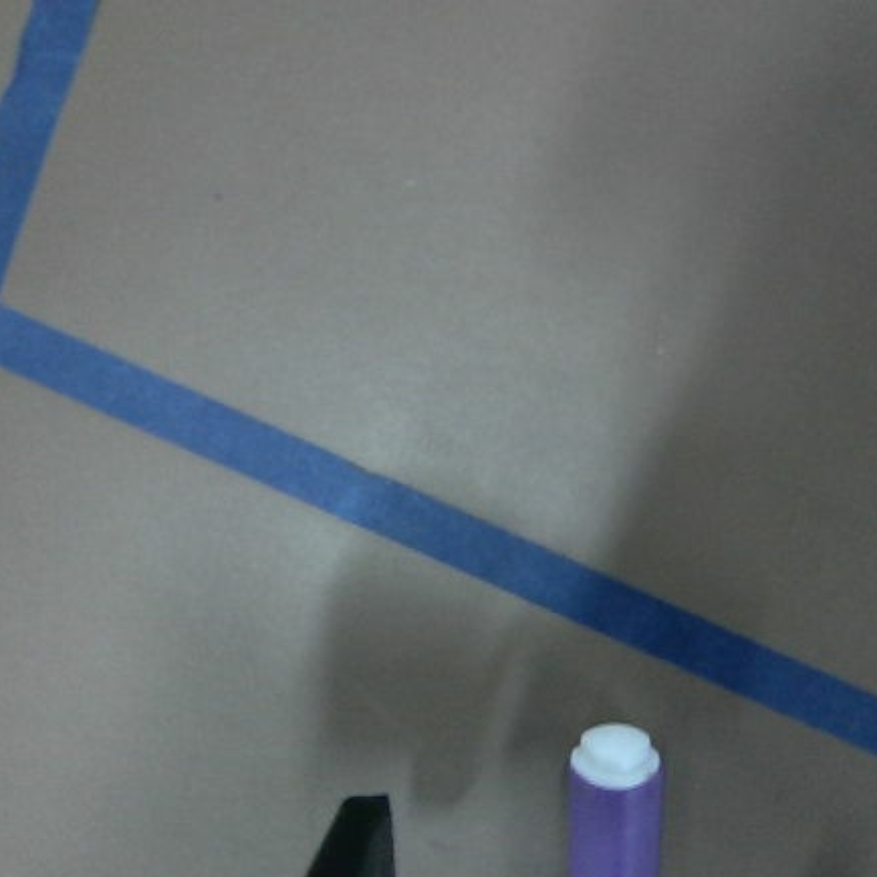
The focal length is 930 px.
the purple pen height off gripper centerline, wrist view ... Down by 0.4 centimeters
sideways move to the purple pen ... Left by 0.5 centimeters
the purple pen z distance from camera ... 15.8 centimeters
